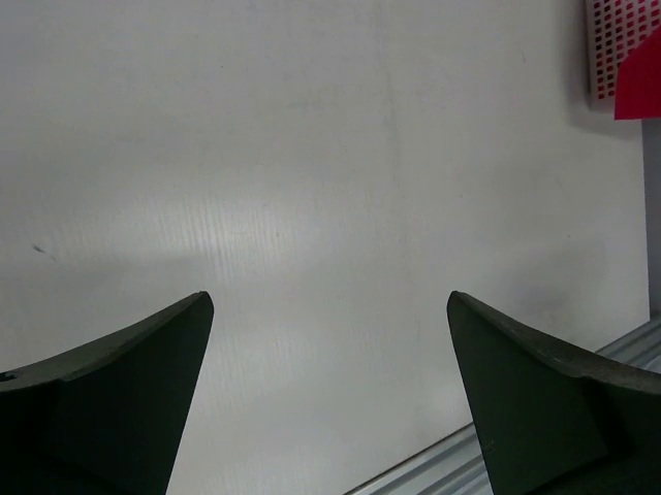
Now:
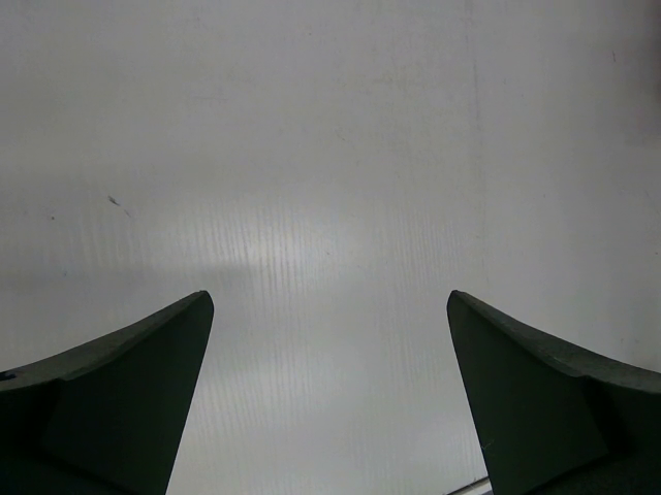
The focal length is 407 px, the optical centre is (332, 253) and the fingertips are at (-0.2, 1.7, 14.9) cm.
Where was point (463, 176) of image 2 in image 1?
[381, 182]
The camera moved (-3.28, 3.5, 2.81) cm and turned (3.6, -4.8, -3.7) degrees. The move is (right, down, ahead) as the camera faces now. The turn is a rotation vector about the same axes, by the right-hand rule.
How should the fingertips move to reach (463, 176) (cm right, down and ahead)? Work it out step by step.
Match in image 1: (381, 182)
Lens distortion: small
Without the rotation = (381, 182) rotated by (-3.6, 4.8, 3.7) degrees = (419, 212)
Parallax in x = 419 - 463 = -44 px
Pixels from centre = 419 - 332 = 87 px
Depth = (focal length · move right - pixels from centre · move ahead) / parallax = (407 · (-3.28) - 87 · 2.81) / (-44) = (-1334.96 - 244.47) / (-44) = -1579.43 / (-44) = 35.9 cm
Right of the camera = (x - centre x) · depth / focal length = (463 - 332) · 35.9 / 407 = 11.6 cm
Down from the camera = (y - centre y) · depth / focal length = (176 - 253) · 35.9 / 407 = -6.8 cm
From the fingertips = (right, down, depth) - fingertips = (11.6, -6.8, 35.9) - (-0.2, 1.7, 14.9) = (11.8, -8.5, 21.0) cm
Is that point where the fingertips would close? no
